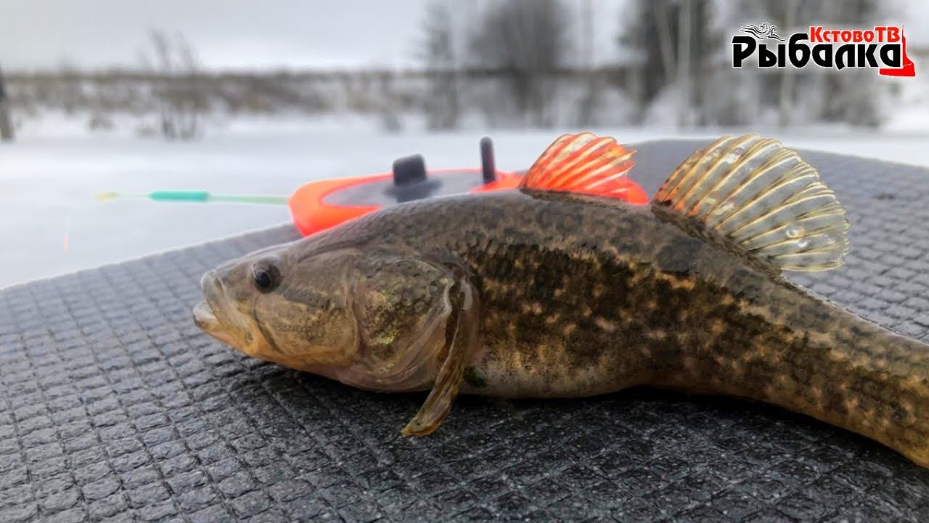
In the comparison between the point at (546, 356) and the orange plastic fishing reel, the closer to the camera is the point at (546, 356).
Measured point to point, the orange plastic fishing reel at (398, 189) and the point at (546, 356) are 6 in apart.
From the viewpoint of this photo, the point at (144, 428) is 8 in away.
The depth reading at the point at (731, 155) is 8 in.
